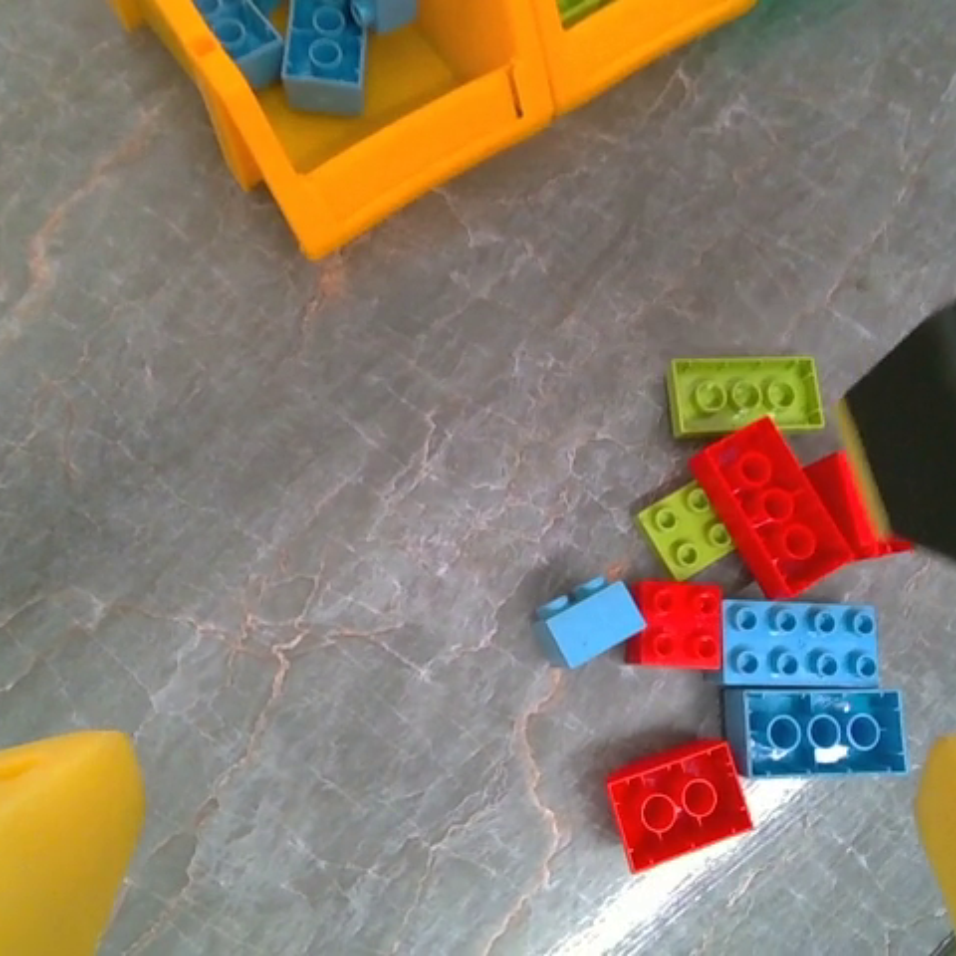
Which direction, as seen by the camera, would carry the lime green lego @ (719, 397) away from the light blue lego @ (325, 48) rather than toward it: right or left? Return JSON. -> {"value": "right"}
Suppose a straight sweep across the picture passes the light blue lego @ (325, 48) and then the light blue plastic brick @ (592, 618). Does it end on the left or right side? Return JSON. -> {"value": "right"}
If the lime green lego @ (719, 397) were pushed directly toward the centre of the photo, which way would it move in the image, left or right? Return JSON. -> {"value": "left"}
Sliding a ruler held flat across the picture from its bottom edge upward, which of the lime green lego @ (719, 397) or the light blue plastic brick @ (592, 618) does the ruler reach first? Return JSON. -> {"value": "the light blue plastic brick"}
